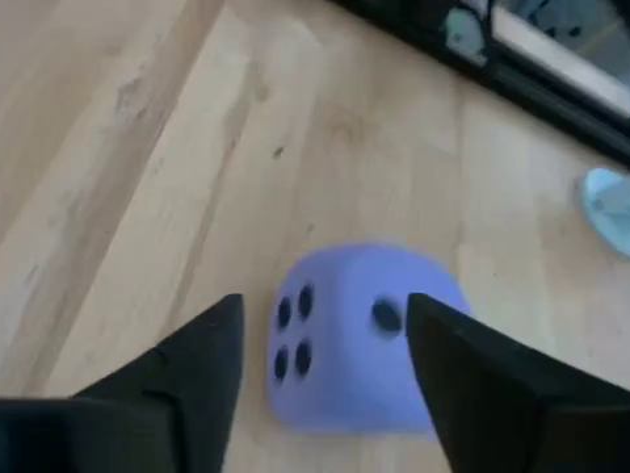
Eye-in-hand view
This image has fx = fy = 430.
(1) Figure out whether the point at x=327, y=42 or the die at x=366, y=344 is nearer the camera.
Solution: The die at x=366, y=344.
(2) Tell me how far into the scene the point at x=198, y=310 sits, measured from the camera. Round it.
Solution: 9 inches.
(3) Compute the depth of the point at x=605, y=54 in camera coordinates. Round it.
Solution: 90 inches.
